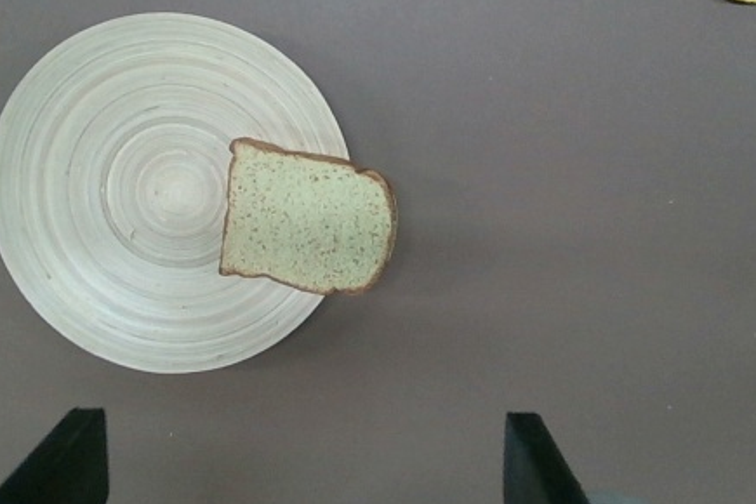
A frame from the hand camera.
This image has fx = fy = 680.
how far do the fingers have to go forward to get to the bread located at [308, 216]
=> 37.6 cm
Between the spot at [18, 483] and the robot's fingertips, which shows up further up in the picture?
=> the robot's fingertips
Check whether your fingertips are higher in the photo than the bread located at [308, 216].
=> no
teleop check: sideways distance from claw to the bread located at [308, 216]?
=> left: 2.5 cm
